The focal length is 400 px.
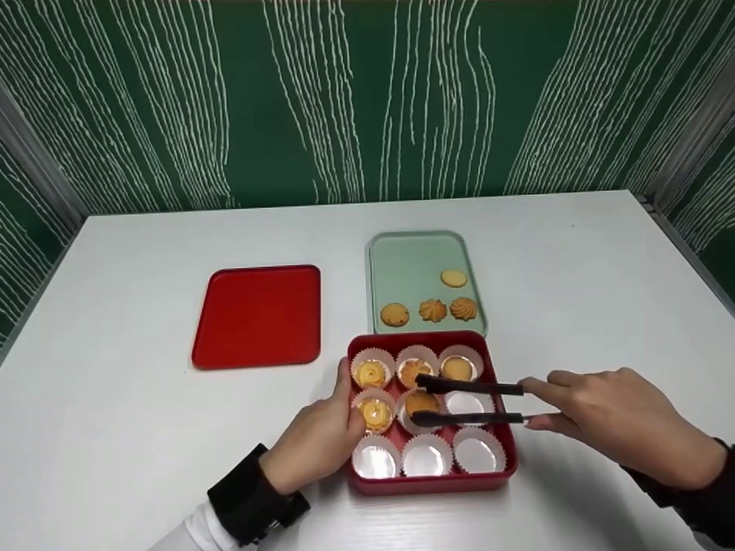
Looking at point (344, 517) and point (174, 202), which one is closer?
point (344, 517)

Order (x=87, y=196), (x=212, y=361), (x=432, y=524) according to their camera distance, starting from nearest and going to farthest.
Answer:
(x=432, y=524)
(x=212, y=361)
(x=87, y=196)

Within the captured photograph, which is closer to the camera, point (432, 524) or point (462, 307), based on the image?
point (432, 524)

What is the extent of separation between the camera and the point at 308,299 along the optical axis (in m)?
0.647

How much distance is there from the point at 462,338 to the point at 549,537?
0.775ft

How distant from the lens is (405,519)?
0.445 meters

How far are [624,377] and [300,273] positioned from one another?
0.471 meters

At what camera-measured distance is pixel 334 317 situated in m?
0.626

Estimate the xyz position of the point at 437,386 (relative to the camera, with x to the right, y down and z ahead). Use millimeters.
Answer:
(87, 139, 502)

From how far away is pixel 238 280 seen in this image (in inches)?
26.12

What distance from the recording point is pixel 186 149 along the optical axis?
735 mm

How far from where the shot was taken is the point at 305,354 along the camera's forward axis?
585 mm

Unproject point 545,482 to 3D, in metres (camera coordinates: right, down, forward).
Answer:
(0.207, 0.240, 0.470)

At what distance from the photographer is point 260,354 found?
58.1 cm

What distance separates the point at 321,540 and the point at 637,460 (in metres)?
0.319

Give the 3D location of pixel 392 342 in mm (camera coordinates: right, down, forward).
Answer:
(34, 90, 548)

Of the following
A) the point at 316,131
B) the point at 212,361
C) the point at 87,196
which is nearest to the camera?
the point at 212,361

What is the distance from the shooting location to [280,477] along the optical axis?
0.376 m

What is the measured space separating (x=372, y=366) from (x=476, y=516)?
0.212m

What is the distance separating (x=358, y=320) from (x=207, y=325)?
229 mm

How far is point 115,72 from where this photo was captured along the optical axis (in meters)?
0.628

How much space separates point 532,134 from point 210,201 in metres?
0.642

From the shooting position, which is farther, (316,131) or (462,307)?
(316,131)
